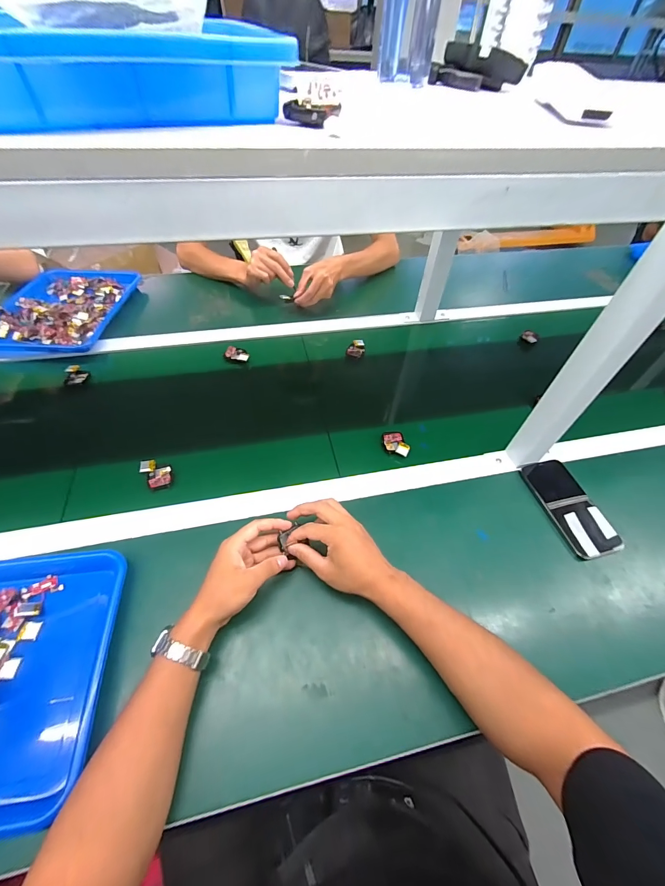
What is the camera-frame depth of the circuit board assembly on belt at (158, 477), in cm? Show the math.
Opposite edges: (138, 472), (172, 472)
Actual size across the line of sight: about 5.4 cm
Size in pixels = 172 - 138 = 34 px
Focal length: about 350 px
Distance from the camera = focal length * actual size / size in pixels = 350 * 5.4 / 34 = 55.6 cm
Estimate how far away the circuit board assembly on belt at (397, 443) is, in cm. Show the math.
Opposite edges: (382, 446), (409, 446)
Actual size across the line of sight: about 4.7 cm
Size in pixels = 409 - 382 = 27 px
Distance from the camera = focal length * actual size / size in pixels = 350 * 4.7 / 27 = 60.9 cm
